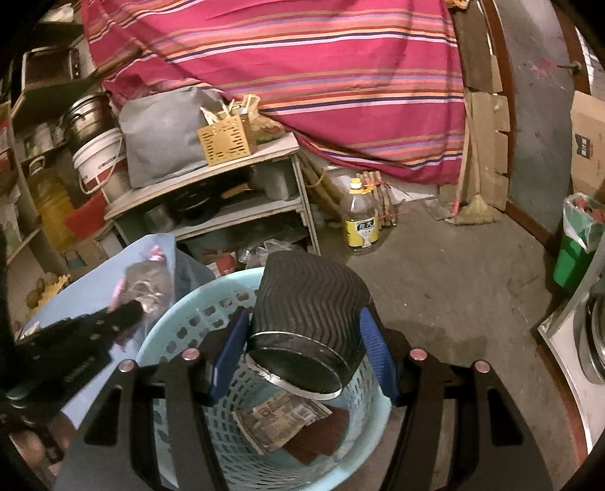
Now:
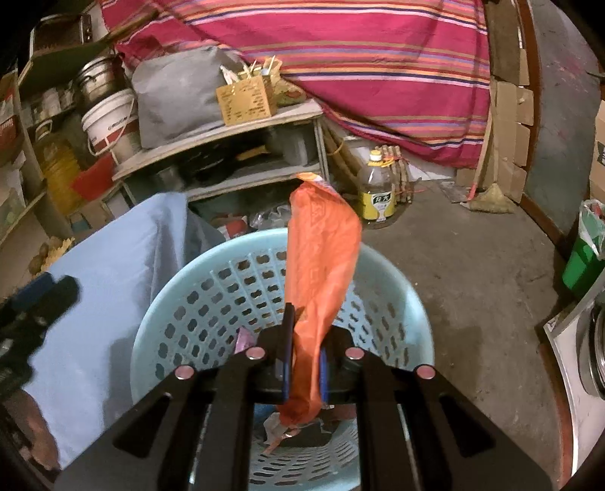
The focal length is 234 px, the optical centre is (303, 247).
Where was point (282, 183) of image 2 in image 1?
[266, 218]
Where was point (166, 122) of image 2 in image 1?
[153, 162]
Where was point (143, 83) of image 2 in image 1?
[129, 123]
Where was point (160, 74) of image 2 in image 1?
[145, 114]
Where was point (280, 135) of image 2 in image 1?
[260, 172]
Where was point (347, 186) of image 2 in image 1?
[331, 215]
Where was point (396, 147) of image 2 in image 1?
[376, 172]
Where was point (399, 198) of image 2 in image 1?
[383, 222]
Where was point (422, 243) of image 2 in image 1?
[409, 264]
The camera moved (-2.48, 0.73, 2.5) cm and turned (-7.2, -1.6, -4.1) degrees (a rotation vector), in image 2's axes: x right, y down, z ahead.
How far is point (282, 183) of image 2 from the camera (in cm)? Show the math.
Same point in image 1: (266, 218)
Lens distortion: small
Without the rotation = (266, 218) rotated by (7.2, 1.6, 4.1) degrees = (275, 185)
Parallax in x = 275 - 282 = -7 px, too small to triangulate
Depth ≈ 98.8 cm
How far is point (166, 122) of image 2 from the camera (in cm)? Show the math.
Same point in image 1: (153, 162)
Lens distortion: too large to triangulate
Depth ≈ 64.9 cm
